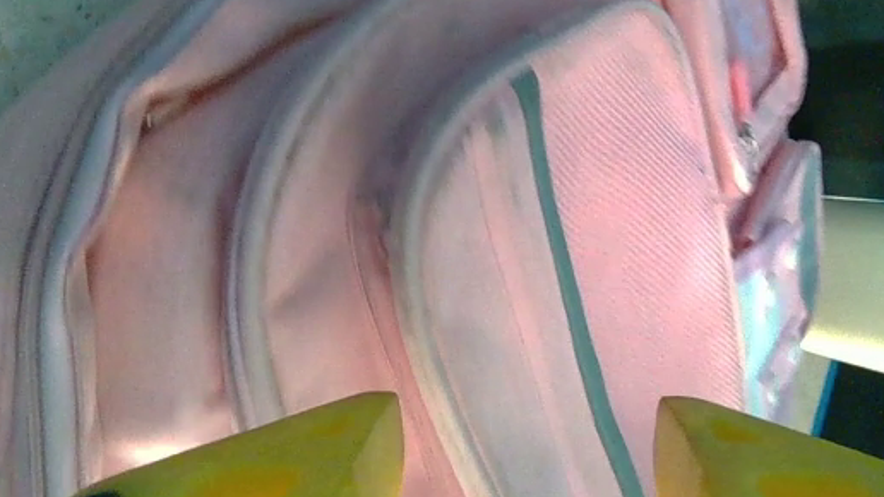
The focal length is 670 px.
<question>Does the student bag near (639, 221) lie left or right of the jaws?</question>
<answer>right</answer>
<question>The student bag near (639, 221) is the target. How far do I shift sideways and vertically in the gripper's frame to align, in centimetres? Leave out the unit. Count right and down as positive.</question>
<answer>(3.6, 3.6)</answer>
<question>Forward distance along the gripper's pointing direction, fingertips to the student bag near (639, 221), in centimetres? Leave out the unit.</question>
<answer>12.0</answer>
